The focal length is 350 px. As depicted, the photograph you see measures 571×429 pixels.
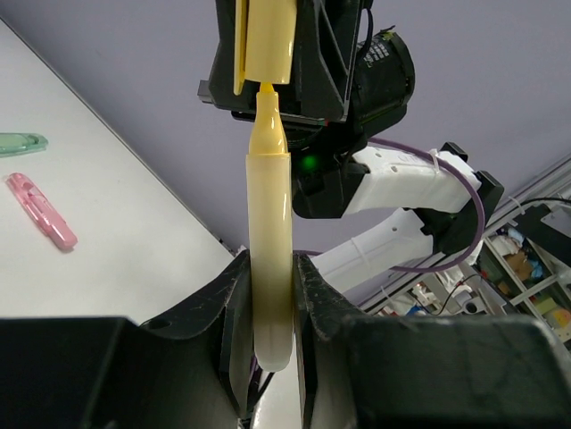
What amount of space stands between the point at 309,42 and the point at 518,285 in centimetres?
398.6

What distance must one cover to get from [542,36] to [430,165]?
1.559 ft

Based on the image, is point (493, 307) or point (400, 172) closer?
point (400, 172)

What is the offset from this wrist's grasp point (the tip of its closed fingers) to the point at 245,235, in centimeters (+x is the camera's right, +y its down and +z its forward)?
(-9.0, 2.0, 64.8)

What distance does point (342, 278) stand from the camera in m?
0.473

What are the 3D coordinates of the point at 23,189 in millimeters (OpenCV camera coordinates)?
(-307, -34, 401)

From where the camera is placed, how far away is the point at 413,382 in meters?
0.031

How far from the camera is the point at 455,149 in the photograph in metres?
0.438

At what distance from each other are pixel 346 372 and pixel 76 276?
0.440 m

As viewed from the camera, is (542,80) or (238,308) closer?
(238,308)

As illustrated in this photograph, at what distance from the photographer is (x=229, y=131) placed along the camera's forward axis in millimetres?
723

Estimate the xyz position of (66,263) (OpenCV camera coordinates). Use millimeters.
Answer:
(-252, 50, 394)

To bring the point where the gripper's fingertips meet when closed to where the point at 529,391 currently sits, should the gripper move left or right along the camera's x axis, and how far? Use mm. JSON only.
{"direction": "right", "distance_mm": 28}

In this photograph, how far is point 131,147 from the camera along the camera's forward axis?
2.425ft

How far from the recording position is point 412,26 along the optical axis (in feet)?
2.082

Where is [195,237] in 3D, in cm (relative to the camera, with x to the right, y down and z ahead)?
(-17.7, 3.4, 67.0)

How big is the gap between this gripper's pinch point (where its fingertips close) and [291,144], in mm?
147

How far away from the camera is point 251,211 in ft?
0.386

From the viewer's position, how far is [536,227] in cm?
70.5

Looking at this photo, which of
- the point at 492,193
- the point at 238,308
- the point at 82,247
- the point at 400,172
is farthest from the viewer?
the point at 82,247

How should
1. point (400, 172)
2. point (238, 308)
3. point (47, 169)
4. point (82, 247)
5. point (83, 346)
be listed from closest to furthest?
point (83, 346)
point (238, 308)
point (400, 172)
point (82, 247)
point (47, 169)

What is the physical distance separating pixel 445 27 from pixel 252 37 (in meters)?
0.676

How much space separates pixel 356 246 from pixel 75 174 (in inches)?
16.41

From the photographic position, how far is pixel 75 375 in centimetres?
3.1

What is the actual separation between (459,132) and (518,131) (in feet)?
0.377

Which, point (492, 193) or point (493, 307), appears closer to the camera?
point (492, 193)

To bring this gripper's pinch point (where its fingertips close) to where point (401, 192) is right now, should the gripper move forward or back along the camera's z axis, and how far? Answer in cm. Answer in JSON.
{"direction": "forward", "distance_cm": 22.1}
